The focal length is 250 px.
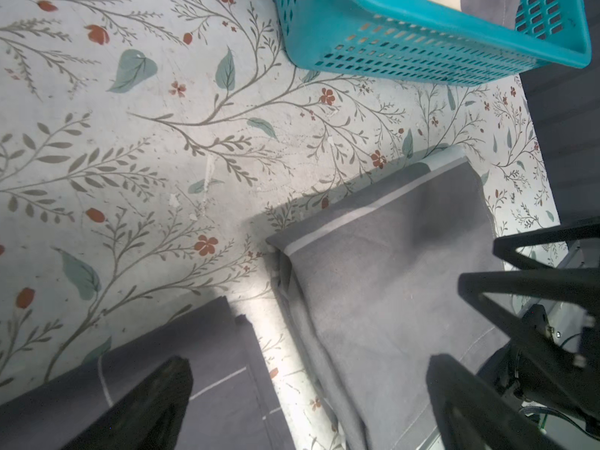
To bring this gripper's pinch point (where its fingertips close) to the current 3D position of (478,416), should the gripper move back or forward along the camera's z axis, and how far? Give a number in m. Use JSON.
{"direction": "back", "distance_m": 0.028}

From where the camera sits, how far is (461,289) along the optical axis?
0.163 metres

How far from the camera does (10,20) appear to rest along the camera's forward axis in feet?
0.460

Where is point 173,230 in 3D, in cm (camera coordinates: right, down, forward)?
(-8.2, 0.4, 16.6)

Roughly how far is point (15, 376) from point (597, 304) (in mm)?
281

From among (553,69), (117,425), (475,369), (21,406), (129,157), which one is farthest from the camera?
(553,69)

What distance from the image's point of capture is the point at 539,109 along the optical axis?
0.442m

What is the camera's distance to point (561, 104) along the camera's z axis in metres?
0.418

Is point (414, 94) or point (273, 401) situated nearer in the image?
point (273, 401)

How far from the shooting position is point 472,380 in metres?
0.075

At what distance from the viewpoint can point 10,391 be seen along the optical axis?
0.128 metres

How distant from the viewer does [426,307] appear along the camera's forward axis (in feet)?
0.740

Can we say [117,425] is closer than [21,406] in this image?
Yes

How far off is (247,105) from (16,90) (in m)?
0.127

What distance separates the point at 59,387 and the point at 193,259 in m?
0.081

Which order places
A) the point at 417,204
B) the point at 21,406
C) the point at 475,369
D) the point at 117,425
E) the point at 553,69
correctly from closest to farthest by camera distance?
1. the point at 117,425
2. the point at 21,406
3. the point at 417,204
4. the point at 475,369
5. the point at 553,69

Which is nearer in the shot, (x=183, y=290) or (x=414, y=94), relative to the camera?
(x=183, y=290)

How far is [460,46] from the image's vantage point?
204 millimetres

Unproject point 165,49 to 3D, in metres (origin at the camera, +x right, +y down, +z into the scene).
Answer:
(-0.092, -0.112, 0.173)

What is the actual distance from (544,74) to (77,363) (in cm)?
69.0

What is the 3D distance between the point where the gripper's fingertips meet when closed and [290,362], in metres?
0.109

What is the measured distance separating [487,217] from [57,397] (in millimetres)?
376

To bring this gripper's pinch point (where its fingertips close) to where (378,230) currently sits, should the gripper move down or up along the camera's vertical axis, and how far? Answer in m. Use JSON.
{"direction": "up", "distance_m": 0.045}

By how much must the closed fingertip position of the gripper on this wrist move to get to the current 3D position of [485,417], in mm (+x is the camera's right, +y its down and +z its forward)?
(46, -3, -31)

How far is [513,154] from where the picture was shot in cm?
37.2

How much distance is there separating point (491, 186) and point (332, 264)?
0.302 m

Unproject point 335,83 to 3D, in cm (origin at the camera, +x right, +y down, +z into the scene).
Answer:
(3.4, -12.5, 23.6)
